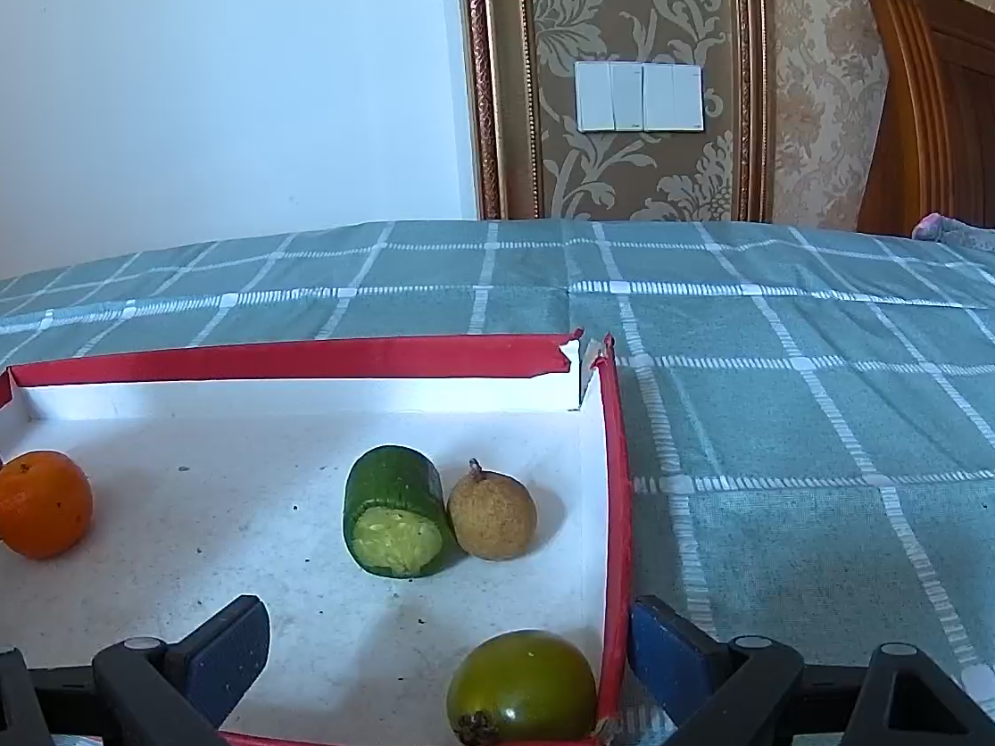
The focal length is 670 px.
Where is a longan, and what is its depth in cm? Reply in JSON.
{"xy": [493, 510], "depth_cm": 20.5}
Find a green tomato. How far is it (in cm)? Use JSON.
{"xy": [523, 687], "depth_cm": 13.9}
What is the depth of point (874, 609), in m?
0.180
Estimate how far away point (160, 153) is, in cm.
74.4
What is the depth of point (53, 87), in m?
0.665
